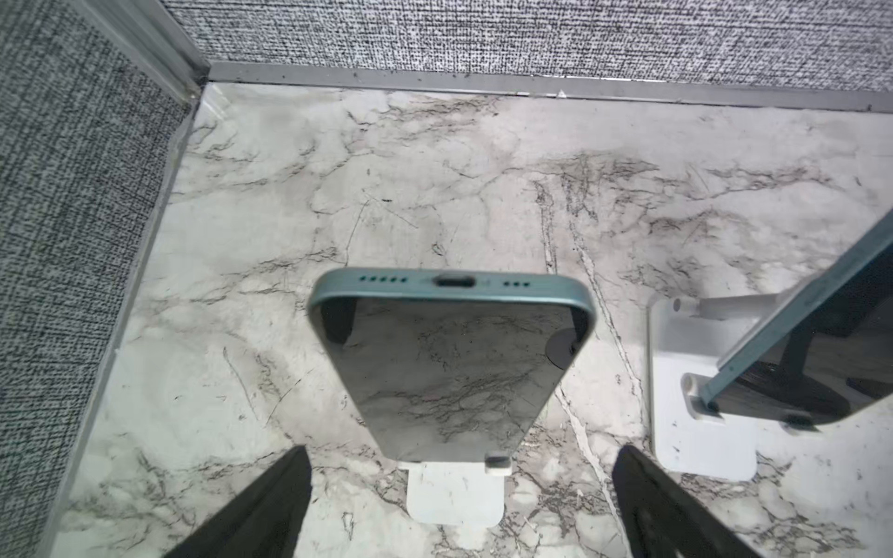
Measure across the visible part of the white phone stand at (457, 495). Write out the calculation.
True span: about 6.5 cm
Opposite edges: (406, 495), (504, 495)
Apparent span = 504 - 406 = 98 px
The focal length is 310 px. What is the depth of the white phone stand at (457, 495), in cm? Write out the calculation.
Distance = focal length * true span / apparent span = 310 * 6.5 / 98 = 20.6 cm
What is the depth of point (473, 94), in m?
0.29
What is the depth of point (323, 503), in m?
0.21
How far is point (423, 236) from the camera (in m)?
0.26
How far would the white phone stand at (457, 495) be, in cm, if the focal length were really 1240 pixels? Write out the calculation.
Distance = focal length * true span / apparent span = 1240 * 6.5 / 98 = 82.2 cm
